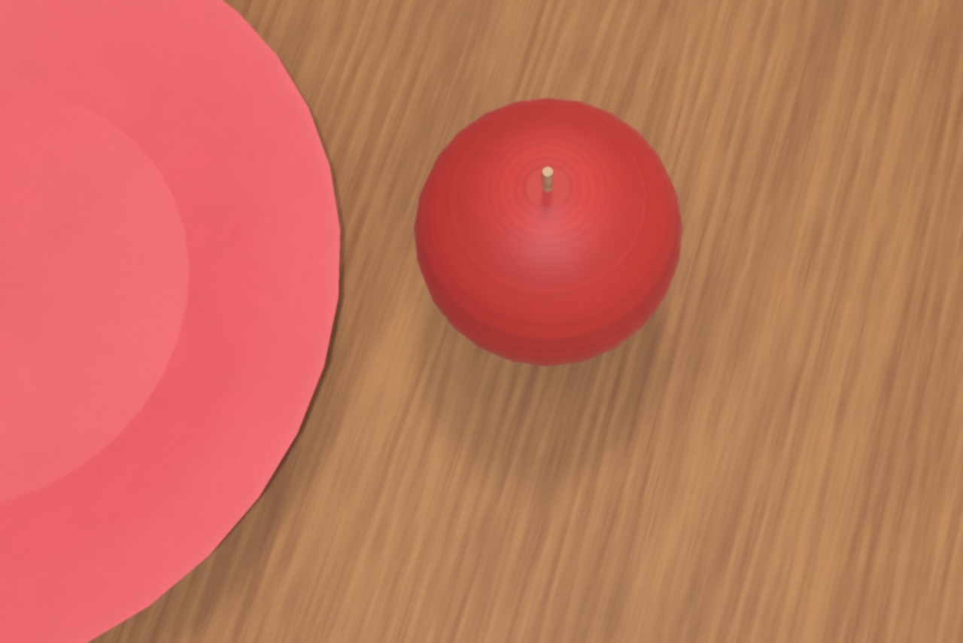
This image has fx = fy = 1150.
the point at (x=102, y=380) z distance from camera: 34.4 cm.
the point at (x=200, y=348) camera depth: 34.2 cm.
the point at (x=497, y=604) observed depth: 32.5 cm.
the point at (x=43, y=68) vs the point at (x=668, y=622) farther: The point at (x=43, y=68).
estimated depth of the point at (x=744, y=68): 36.4 cm.
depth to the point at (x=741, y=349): 34.0 cm.
